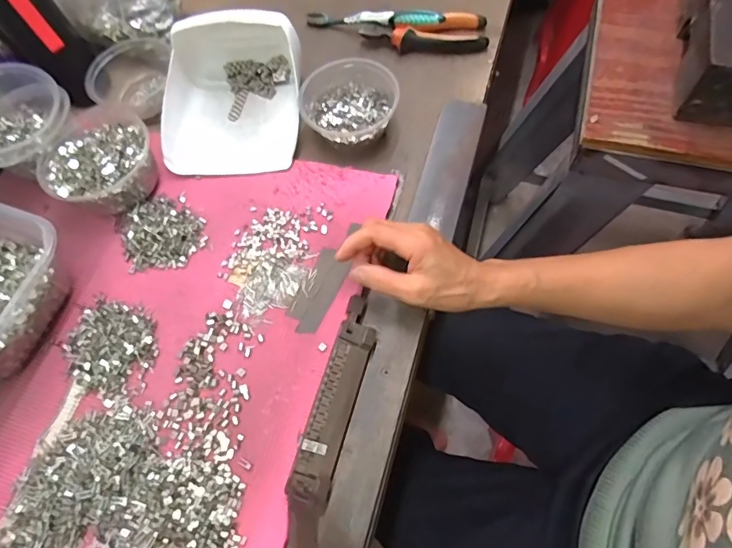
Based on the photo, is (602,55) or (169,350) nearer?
(169,350)

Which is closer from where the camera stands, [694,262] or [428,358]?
[694,262]

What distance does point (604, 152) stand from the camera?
56.3cm

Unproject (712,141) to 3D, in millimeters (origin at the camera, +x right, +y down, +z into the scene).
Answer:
(389, -149, 534)

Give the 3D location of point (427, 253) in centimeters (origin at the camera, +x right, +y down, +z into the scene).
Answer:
(5.1, -1.7, 39.1)

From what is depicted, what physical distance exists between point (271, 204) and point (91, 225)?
19.9 centimetres

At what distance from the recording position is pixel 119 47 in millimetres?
560

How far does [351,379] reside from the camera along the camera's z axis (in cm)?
40.8

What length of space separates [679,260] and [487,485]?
0.335m

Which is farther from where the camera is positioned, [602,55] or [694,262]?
[602,55]

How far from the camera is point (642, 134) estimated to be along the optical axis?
0.545 m

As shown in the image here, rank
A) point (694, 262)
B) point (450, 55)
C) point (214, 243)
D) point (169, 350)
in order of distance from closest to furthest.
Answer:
point (694, 262) → point (169, 350) → point (214, 243) → point (450, 55)

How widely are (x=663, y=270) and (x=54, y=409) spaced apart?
1.799 ft

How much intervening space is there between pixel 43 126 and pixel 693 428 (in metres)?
0.716

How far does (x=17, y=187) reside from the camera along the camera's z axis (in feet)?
1.695

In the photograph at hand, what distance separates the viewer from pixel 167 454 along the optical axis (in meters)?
0.396

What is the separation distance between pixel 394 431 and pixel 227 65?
472 millimetres

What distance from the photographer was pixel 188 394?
1.370 feet

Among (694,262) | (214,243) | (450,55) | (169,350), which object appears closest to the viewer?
(694,262)

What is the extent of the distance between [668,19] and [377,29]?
0.382 m

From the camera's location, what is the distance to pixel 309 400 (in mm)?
409

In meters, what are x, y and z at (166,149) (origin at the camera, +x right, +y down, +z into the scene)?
(-0.221, -0.138, 0.511)

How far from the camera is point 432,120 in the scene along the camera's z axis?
530 millimetres
